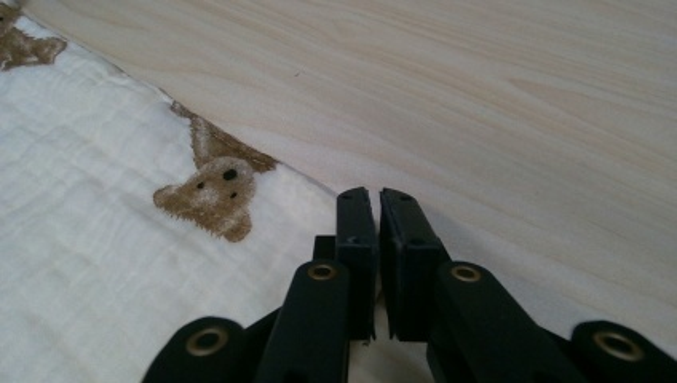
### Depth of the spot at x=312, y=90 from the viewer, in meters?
0.148

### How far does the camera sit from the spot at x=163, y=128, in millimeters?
147

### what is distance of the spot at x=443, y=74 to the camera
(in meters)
0.145

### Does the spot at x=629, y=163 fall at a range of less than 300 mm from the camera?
Yes

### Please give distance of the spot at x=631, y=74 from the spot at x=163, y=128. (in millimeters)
190

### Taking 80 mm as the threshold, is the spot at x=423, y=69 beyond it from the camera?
Yes

